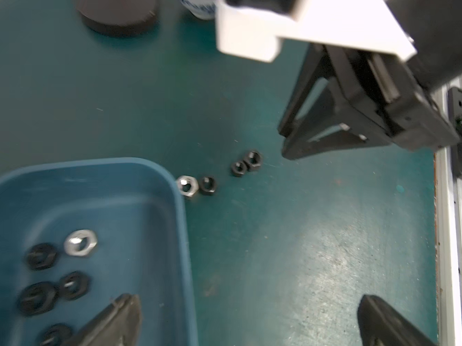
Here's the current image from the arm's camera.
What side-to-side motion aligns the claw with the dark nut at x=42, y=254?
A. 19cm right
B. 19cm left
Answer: B.
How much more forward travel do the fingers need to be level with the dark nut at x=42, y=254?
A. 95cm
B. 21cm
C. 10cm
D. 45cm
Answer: C.
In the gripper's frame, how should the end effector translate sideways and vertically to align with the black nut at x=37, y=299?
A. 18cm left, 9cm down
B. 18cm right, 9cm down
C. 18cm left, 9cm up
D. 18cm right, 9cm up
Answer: A.
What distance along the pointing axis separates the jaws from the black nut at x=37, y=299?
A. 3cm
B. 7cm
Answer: B.
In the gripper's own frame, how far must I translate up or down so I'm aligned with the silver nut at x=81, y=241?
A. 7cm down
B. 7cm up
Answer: A.
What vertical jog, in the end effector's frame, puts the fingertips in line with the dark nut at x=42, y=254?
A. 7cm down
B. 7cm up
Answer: A.
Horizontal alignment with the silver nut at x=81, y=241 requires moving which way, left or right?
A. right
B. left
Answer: B.
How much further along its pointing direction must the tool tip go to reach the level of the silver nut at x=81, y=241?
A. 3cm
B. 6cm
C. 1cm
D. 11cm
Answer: D.
